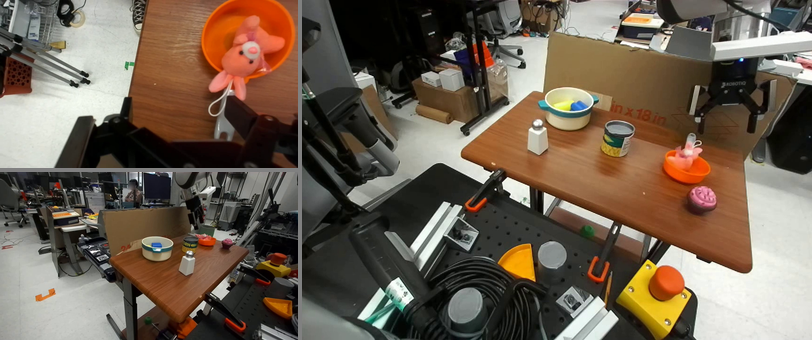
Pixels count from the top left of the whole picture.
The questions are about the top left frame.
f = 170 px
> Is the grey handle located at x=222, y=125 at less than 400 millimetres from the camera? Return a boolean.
True
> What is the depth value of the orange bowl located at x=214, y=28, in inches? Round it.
9
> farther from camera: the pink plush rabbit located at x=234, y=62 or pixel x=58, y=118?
pixel x=58, y=118
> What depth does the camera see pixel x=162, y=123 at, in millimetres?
234
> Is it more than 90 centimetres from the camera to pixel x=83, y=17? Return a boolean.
True
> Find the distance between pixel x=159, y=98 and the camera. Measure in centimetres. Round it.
24
